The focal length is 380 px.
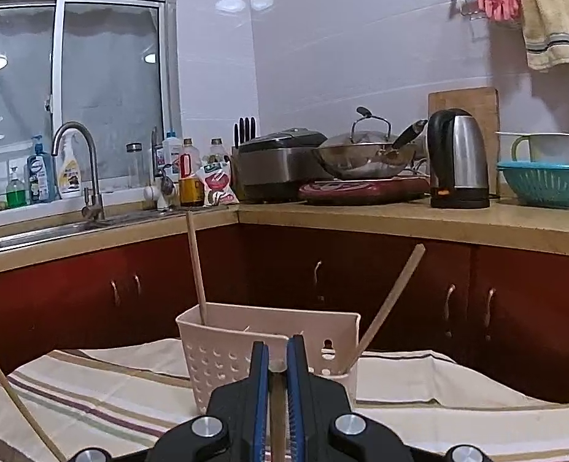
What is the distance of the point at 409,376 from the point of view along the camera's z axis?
1.614ft

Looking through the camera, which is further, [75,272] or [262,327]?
[75,272]

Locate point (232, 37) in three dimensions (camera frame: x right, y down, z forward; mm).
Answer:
(-257, -997, 1734)

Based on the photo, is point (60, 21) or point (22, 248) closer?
point (22, 248)

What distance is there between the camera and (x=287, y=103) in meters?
1.708

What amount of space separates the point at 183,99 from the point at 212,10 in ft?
1.746

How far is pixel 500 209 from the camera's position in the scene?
75.5cm

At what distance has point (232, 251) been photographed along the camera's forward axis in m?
1.125

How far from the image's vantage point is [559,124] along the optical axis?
0.858 m

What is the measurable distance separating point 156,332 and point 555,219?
0.989 metres

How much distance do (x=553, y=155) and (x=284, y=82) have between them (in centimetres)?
126.9

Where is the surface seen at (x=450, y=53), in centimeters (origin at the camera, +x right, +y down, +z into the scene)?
(55.7, -60.7, 108.3)

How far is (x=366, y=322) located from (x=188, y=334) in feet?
1.773

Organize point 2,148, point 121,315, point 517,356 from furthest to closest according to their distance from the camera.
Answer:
point 2,148, point 121,315, point 517,356

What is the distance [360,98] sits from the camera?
4.591ft

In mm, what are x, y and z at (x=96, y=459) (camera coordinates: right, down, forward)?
(-37, 44, 56)

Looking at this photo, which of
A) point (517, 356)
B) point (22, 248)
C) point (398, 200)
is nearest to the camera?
point (517, 356)

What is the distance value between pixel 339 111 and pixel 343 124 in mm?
56

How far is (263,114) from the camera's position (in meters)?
1.847

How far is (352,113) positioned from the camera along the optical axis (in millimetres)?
1445

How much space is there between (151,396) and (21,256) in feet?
1.683

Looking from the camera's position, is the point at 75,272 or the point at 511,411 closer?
the point at 511,411

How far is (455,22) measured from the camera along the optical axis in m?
1.039
